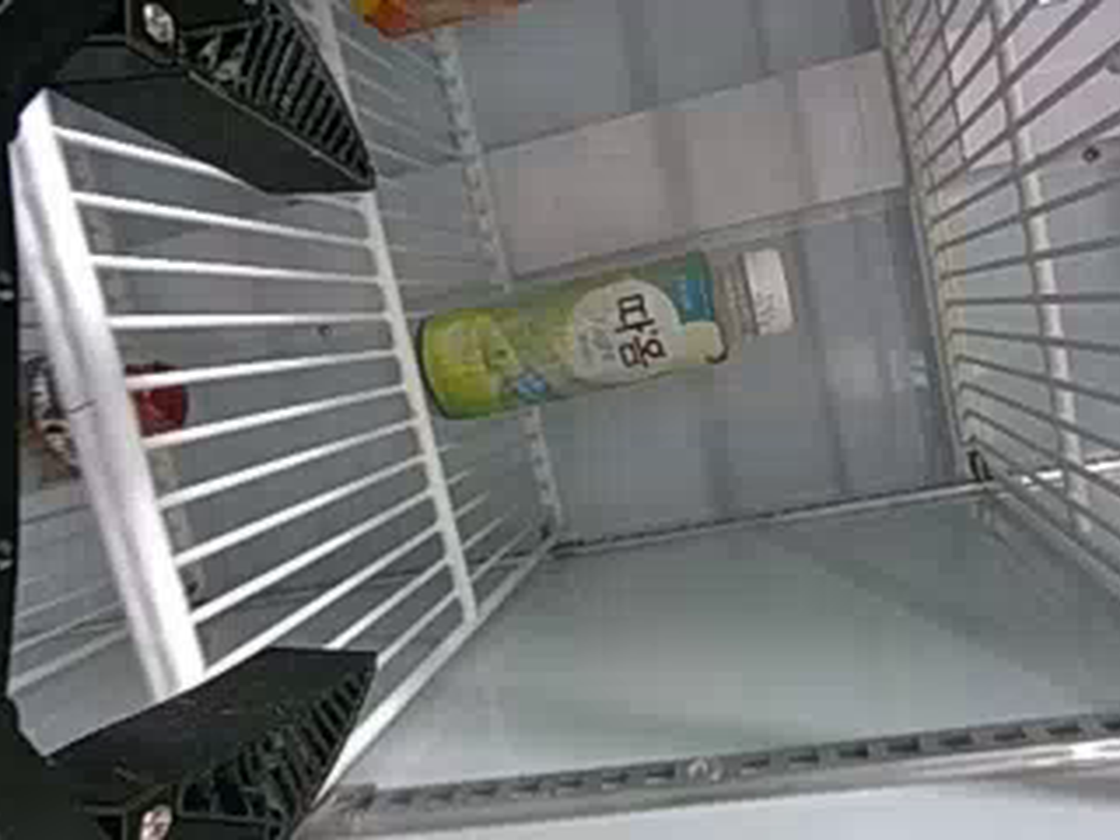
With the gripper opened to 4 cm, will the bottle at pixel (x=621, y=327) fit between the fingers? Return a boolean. False
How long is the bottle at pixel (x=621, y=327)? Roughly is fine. ~17 cm
